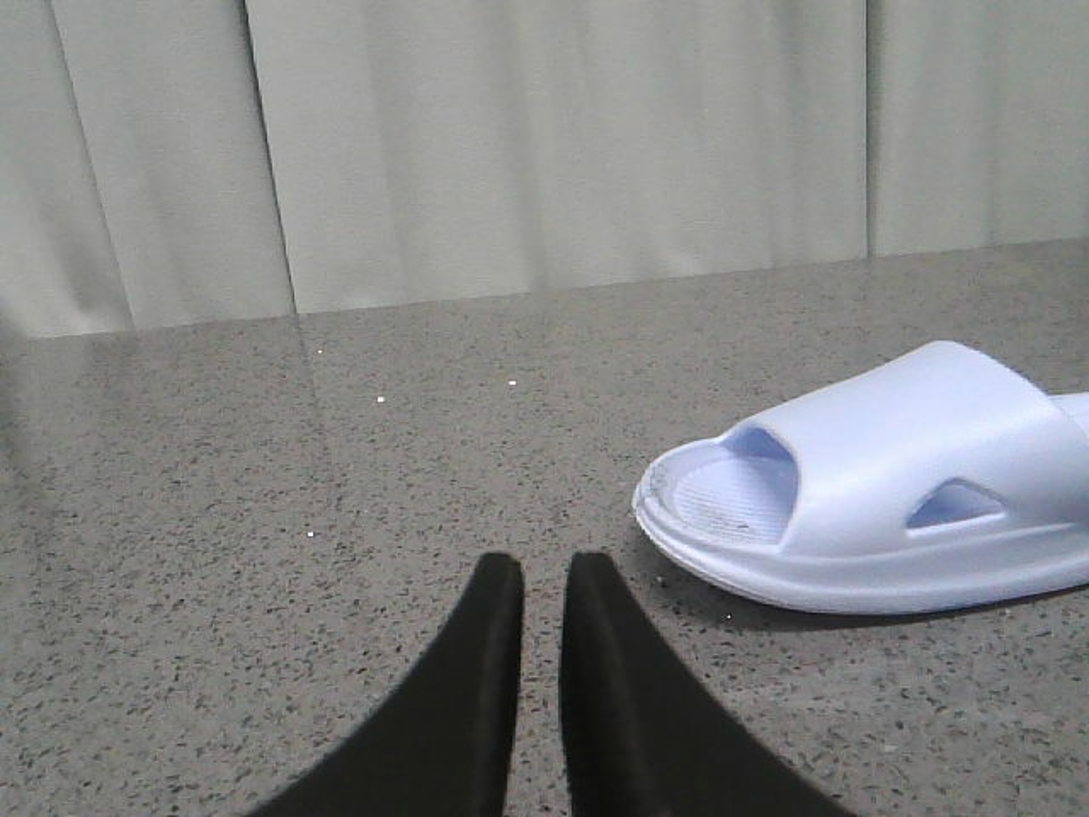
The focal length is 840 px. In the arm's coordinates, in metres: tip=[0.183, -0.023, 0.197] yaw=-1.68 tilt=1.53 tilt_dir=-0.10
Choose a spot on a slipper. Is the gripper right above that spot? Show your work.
Slipper: pixel (885, 494)
Going straight down, the gripper lands: below the image
Error right in the image ≈ 0.097 m
Error up in the image ≈ 0.119 m
Image right, in the arm's axes = (cos(yaw), sin(yaw)) = (cos(-1.68), sin(-1.68)) = (-0.109, -0.994)
Image up, in the arm's axes = (-sin(yaw), cos(yaw)) = (0.994, -0.109)
Move = error right × image right + error up × image up = 0.097 × (-0.109, -0.994) + 0.119 × (0.994, -0.109) = (0.108, -0.109) m
Target = tip + move = (0.183, -0.023) + (0.108, -0.109) = (0.291, -0.132) m
Length of the move = √(0.108² + (-0.109)²) = 0.153 m
Lined up (within 0.02 m)? 0.153 ≥ 0.02, so no
